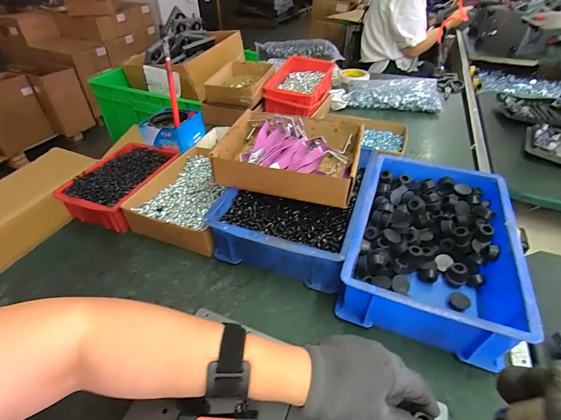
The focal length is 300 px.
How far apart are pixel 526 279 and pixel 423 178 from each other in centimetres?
23.3

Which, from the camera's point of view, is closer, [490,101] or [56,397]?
[56,397]

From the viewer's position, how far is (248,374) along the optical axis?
0.837 ft

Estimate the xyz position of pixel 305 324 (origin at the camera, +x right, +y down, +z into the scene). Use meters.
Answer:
(0.033, 0.151, 0.401)

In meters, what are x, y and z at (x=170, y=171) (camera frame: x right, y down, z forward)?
(-0.210, -0.074, 0.578)

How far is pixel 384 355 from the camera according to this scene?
28.5cm

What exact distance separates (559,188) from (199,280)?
772 mm

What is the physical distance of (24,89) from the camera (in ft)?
7.039

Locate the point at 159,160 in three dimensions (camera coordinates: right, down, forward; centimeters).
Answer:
(-23.7, -9.6, 59.3)

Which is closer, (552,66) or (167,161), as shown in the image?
(167,161)

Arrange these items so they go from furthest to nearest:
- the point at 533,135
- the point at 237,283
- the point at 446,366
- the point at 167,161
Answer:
the point at 533,135 > the point at 167,161 > the point at 237,283 > the point at 446,366

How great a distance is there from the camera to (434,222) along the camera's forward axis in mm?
474

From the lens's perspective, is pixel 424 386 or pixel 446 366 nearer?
pixel 424 386

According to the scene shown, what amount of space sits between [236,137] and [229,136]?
0.084 feet

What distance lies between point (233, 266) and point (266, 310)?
0.089 m

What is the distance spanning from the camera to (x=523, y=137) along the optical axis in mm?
751

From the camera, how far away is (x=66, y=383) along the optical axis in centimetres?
23.2

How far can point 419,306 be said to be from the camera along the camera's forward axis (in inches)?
12.74

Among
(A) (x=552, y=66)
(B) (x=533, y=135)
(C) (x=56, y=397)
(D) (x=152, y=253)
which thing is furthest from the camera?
(A) (x=552, y=66)

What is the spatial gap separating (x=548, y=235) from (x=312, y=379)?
65.5 cm

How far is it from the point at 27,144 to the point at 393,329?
271.4 cm

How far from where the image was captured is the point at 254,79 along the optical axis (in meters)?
0.851

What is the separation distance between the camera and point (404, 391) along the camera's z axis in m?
0.277
